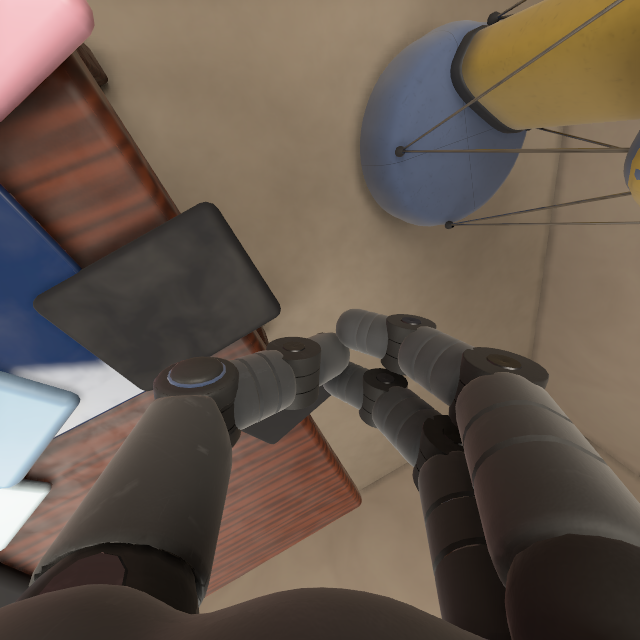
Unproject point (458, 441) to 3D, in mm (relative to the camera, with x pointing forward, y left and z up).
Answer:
(96, -47, -41)

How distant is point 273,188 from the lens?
36.71 inches

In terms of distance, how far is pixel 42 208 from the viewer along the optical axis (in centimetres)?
21.1

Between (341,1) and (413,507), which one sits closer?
(341,1)

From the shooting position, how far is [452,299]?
4.793 ft

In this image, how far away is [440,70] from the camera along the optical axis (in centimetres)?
74.6

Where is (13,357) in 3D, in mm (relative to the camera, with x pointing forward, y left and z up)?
(241, 264, -32)

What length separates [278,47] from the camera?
2.520ft

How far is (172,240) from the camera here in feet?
0.755

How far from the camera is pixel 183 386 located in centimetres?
8.7

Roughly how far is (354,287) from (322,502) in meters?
0.850

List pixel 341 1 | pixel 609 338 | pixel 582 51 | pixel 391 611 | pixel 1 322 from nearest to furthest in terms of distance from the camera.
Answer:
pixel 391 611, pixel 1 322, pixel 582 51, pixel 341 1, pixel 609 338

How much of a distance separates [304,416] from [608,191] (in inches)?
61.55

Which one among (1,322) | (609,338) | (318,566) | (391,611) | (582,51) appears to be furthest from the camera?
(318,566)

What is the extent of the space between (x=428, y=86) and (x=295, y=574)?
102.82 inches

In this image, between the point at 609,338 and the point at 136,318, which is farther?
the point at 609,338

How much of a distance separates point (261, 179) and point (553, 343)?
1964 mm

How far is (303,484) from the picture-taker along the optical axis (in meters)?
0.504

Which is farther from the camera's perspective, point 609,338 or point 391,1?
point 609,338

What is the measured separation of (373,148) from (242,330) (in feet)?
2.694

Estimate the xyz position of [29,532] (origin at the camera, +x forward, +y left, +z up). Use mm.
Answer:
(354, 367, -268)

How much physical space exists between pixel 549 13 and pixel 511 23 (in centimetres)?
9.5

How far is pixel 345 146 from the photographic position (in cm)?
94.3
